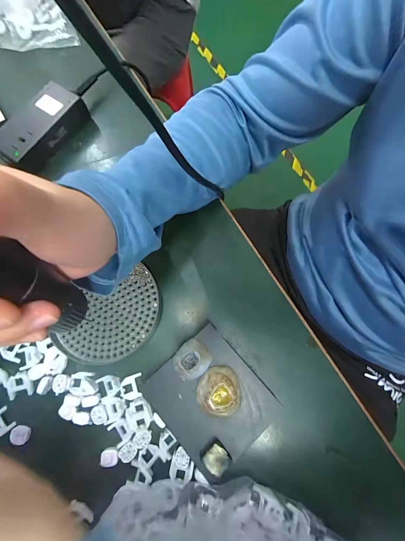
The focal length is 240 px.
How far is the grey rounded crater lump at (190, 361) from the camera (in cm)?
23.4
